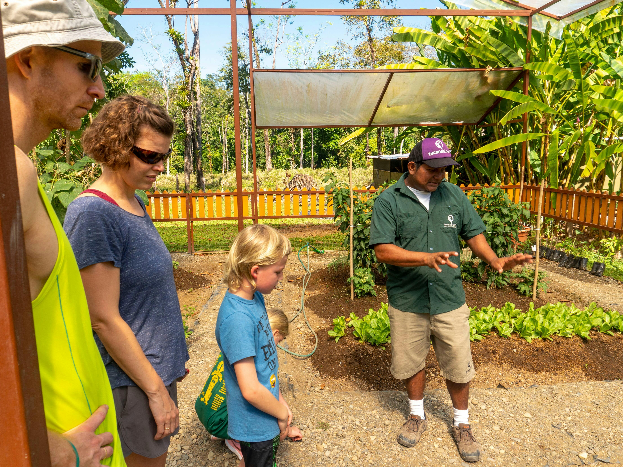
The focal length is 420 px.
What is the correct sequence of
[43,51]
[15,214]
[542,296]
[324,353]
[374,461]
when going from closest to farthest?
[15,214]
[43,51]
[374,461]
[324,353]
[542,296]

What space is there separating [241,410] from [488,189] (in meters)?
5.74

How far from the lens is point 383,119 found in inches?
359

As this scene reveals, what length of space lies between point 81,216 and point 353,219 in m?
5.13

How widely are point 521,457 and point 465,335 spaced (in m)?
0.85

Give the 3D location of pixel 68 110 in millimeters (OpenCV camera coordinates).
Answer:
(-537, -271, 915)

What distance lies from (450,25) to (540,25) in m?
2.07

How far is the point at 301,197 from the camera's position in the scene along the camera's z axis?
369 inches

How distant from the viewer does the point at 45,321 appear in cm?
75

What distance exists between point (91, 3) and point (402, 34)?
7.78m

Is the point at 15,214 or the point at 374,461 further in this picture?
the point at 374,461

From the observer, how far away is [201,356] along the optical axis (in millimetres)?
3825

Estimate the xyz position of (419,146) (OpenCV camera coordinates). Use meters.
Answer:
(0.73, -0.58, 2.80)

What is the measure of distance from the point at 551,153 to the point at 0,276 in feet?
30.1

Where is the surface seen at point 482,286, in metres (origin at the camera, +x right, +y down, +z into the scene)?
(2.48, 0.77, 6.07)

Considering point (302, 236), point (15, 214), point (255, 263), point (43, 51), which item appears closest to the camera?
point (15, 214)

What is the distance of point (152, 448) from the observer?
149 centimetres

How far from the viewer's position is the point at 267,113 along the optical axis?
8.54m

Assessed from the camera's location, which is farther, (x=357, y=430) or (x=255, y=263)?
(x=357, y=430)

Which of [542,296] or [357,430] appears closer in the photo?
[357,430]

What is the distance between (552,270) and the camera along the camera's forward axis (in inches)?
286

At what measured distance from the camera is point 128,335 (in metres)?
1.33

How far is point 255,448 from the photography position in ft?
5.83
